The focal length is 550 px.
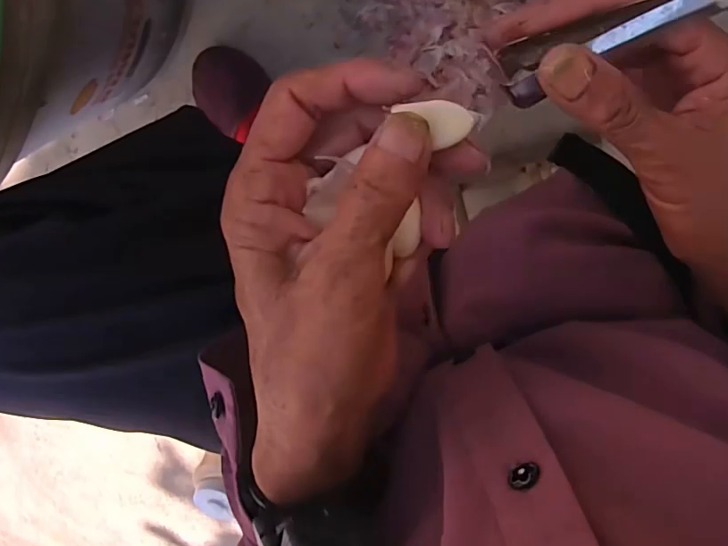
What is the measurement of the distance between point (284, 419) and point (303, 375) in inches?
0.89

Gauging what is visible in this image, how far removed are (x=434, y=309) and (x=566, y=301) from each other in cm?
7.3

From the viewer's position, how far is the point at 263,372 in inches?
7.33

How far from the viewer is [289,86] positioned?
17.5cm

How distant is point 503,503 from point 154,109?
2.040 feet

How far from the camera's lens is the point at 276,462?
0.202m

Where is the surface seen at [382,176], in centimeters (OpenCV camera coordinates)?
(0.5, -2.9, 16.5)

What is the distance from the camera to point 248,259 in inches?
7.02

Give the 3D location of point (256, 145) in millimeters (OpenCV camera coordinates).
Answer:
(-36, -42, 177)

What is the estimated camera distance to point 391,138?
16.5cm

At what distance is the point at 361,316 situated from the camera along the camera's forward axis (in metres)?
0.169

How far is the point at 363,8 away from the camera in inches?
22.55

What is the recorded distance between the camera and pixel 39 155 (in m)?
0.661

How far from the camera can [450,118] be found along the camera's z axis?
0.169 m

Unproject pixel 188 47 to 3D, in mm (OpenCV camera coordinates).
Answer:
(-219, -270, 602)
